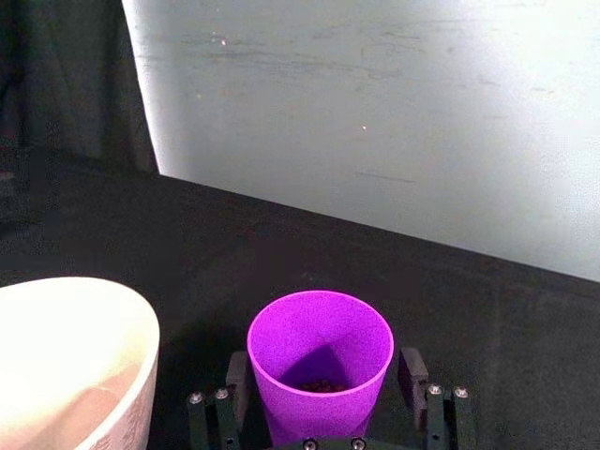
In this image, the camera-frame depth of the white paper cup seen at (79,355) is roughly 0.216 metres.
